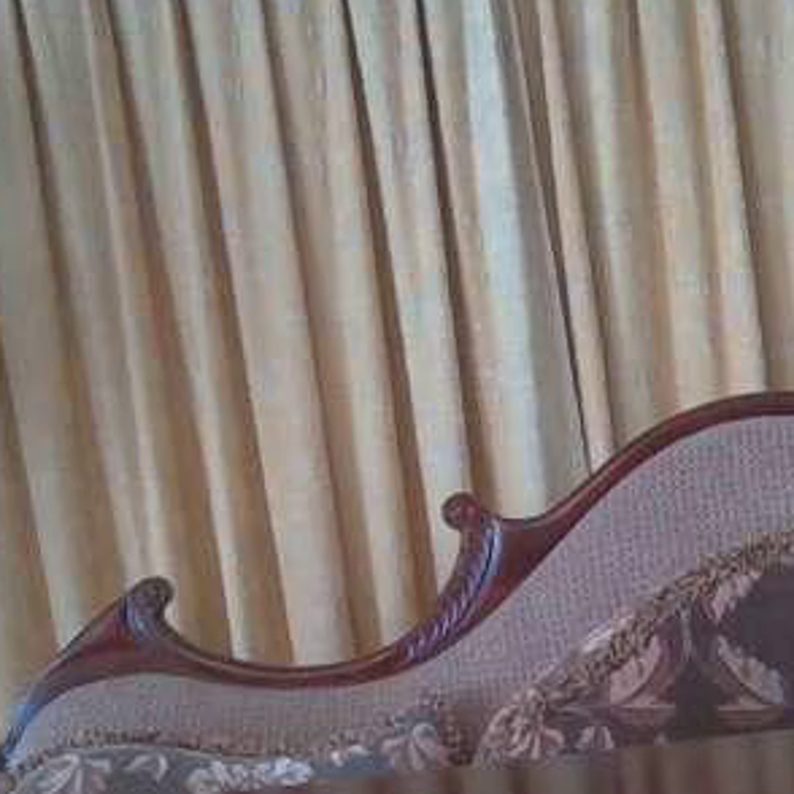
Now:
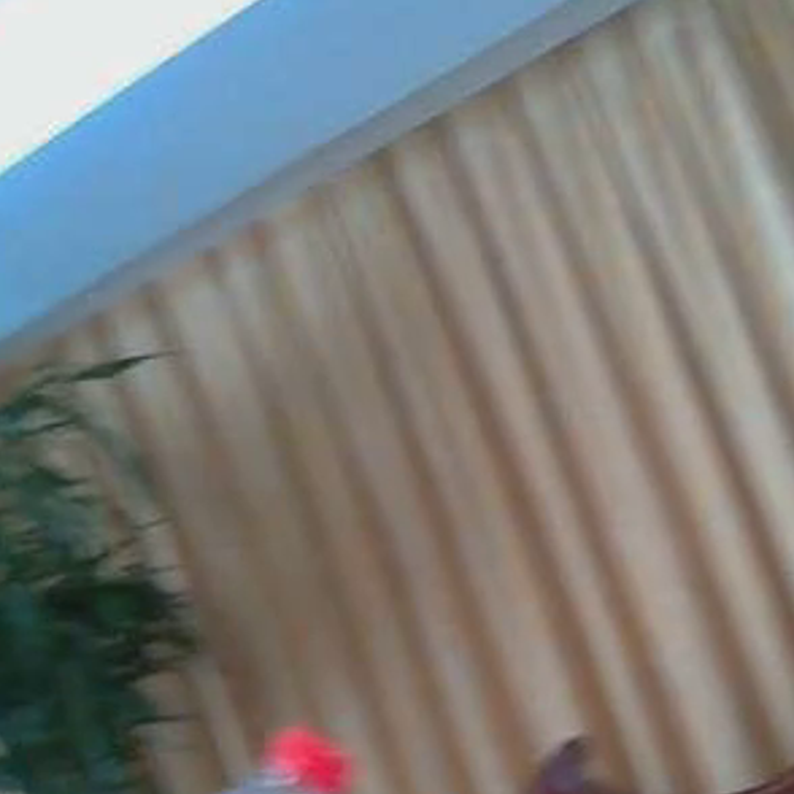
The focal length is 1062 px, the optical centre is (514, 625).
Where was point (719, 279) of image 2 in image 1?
[421, 150]
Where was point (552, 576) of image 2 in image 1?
[178, 411]
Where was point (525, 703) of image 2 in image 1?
[120, 539]
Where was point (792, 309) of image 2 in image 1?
[484, 204]
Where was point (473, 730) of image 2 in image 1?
[56, 556]
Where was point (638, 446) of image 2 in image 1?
[300, 299]
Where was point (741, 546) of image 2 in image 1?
[380, 429]
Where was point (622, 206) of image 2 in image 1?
[340, 39]
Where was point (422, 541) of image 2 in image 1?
[39, 336]
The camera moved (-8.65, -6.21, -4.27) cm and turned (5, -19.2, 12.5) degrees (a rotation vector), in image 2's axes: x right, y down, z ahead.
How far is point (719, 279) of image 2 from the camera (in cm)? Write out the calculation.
Same point in image 1: (421, 150)
Lens distortion: small
Corrected for the turn = (421, 150) rotated by (-5, 19.2, -12.5) degrees = (687, 244)
Parallax in y = 244 - 279 = -35 px
Pixels from centre = 244 - 625 = -381 px
Depth = (focal length * move down - pixels from centre * move ahead) / parallax = (1062 * (-6.21) - (-381) * (-4.27)) / (-35) = (-6595.02 - 1626.87) / (-35) = -8221.89 / (-35) = 234.9 cm
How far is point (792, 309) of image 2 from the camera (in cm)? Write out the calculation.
Same point in image 1: (484, 204)
Lens distortion: small
Corrected for the turn = (484, 204) rotated by (-5, 19.2, -12.5) degrees = (760, 273)
Parallax in y = 273 - 309 = -36 px
Pixels from centre = 273 - 625 = -352 px
Depth = (focal length * move down - pixels from centre * move ahead) / parallax = (1062 * (-6.21) - (-352) * (-4.27)) / (-36) = (-6595.02 - 1503.04) / (-36) = -8098.06 / (-36) = 224.9 cm
